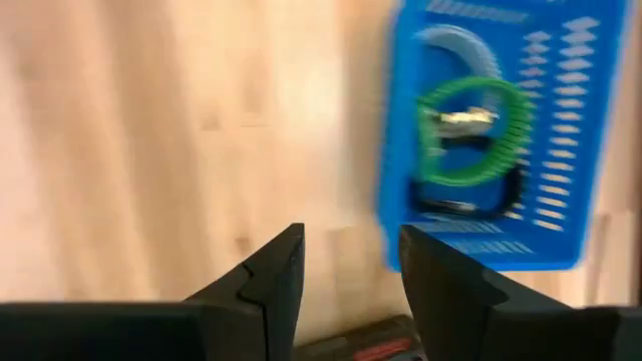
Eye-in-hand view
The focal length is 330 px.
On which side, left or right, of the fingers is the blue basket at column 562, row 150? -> right
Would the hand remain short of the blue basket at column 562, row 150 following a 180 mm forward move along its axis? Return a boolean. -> false
